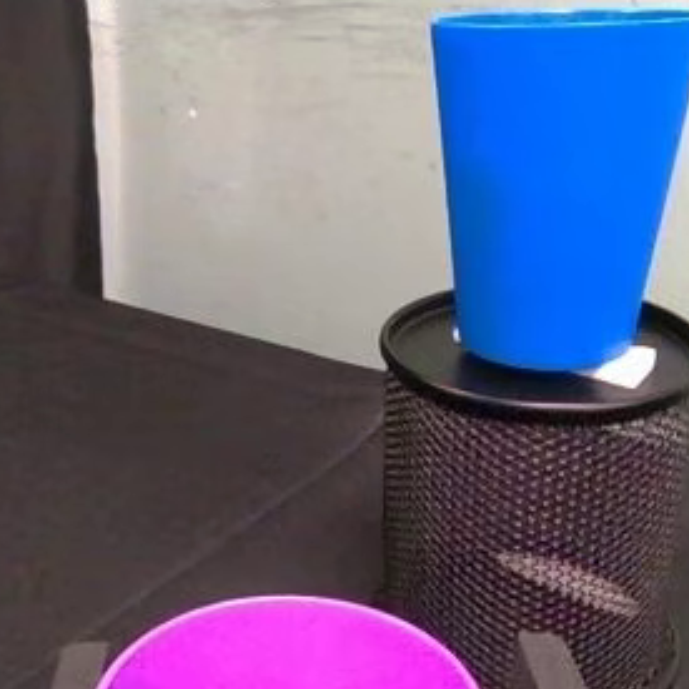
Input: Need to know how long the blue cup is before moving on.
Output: about 8.4 centimetres
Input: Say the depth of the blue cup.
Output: about 20.9 centimetres
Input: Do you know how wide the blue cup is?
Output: about 5.0 centimetres
